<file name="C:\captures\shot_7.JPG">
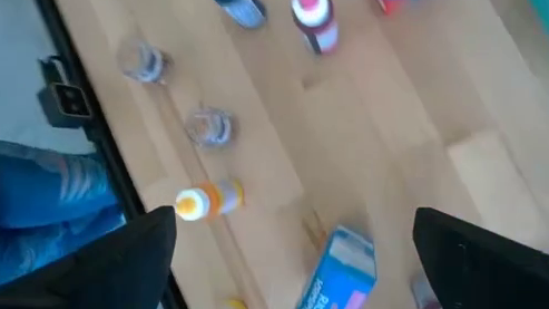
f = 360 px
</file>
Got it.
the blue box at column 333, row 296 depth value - 249mm
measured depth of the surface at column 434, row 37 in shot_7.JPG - 351mm
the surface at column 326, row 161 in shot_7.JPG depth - 378mm
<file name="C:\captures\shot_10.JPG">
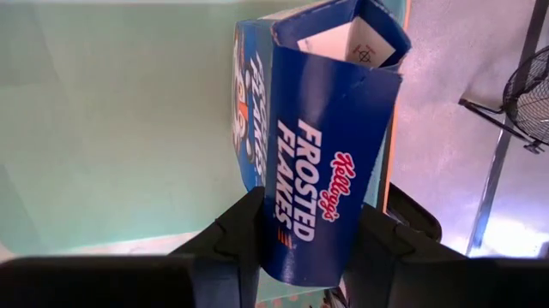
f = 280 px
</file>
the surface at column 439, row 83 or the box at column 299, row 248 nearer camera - the box at column 299, row 248
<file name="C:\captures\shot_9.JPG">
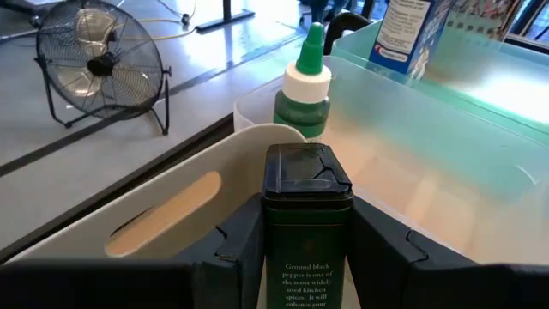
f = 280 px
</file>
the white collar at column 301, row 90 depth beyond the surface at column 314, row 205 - 63mm
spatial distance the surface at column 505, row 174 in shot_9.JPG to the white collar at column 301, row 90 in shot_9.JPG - 194mm
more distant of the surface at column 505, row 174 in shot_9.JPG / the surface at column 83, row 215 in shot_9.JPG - the surface at column 505, row 174 in shot_9.JPG
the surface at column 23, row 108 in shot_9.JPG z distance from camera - 1545mm
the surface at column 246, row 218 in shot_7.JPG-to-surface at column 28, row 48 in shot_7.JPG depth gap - 1135mm
